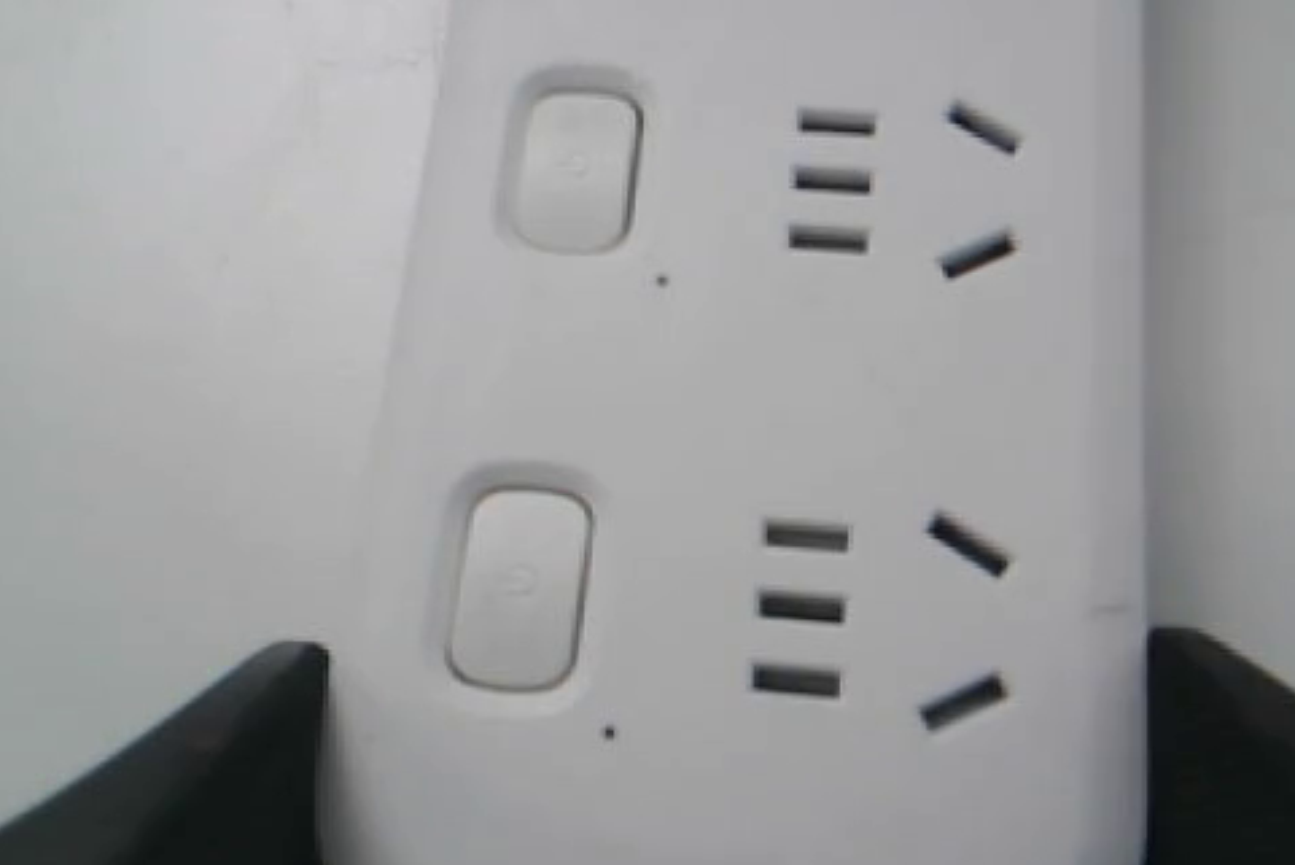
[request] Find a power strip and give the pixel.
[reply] (752,386)
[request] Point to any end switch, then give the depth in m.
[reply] (523,583), 0.108 metres
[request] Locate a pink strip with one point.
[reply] Not found.
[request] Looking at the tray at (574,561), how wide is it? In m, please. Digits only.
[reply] Not in frame.
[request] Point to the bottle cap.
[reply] No bottle cap in view.
